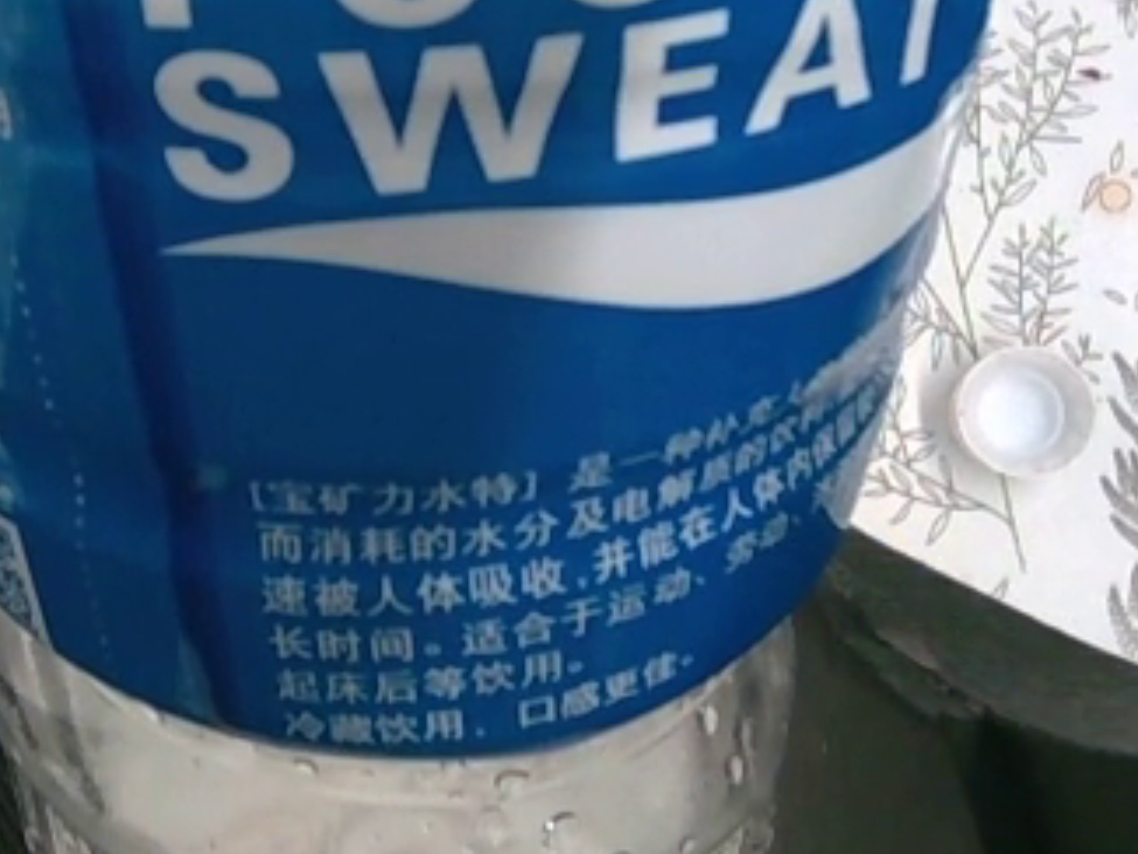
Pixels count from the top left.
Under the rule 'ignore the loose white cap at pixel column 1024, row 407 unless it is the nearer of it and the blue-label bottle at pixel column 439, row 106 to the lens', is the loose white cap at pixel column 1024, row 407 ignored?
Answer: yes
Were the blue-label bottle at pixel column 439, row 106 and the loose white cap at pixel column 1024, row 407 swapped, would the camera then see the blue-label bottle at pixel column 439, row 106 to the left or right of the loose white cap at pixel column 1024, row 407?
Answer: right
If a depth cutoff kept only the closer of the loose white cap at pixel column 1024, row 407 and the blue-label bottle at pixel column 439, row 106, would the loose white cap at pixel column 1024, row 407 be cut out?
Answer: yes
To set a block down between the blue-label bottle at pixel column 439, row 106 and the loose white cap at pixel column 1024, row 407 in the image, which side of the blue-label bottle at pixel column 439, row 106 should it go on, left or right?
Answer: right
